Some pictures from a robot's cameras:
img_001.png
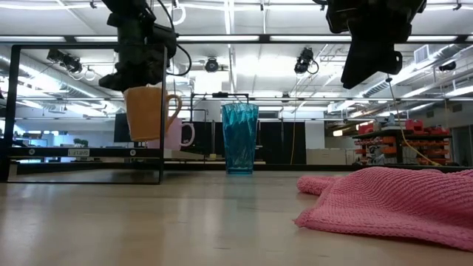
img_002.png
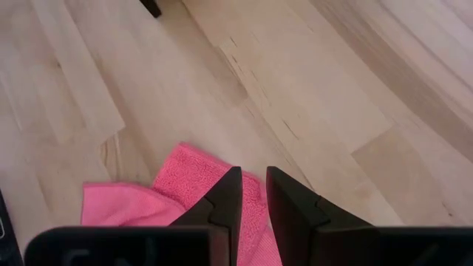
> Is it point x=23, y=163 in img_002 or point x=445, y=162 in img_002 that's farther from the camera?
Point x=23, y=163 in img_002
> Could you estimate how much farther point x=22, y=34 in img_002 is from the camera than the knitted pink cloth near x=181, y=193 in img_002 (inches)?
3.9 inches
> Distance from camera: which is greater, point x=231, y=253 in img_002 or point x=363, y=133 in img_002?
Point x=363, y=133 in img_002
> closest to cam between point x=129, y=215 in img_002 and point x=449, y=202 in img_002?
Point x=449, y=202 in img_002
